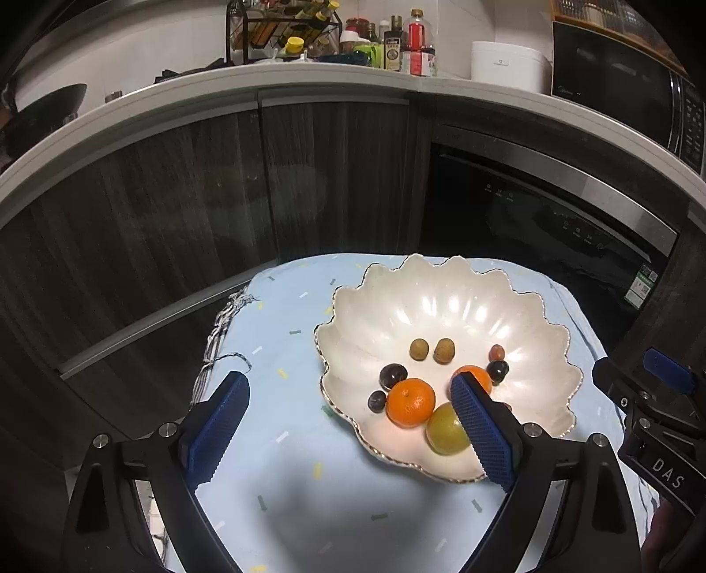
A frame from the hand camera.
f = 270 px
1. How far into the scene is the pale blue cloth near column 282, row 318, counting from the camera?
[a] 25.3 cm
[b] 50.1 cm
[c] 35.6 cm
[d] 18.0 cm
c
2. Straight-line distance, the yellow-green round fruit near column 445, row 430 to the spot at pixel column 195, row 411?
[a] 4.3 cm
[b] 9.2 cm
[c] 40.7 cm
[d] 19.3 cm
d
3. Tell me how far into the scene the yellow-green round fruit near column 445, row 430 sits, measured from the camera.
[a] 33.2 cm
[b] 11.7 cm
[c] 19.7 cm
c
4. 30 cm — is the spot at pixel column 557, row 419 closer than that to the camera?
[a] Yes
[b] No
a
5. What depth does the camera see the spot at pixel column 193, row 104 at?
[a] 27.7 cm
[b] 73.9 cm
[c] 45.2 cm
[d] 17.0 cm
a
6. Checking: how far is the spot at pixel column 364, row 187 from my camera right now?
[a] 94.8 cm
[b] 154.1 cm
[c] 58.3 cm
c
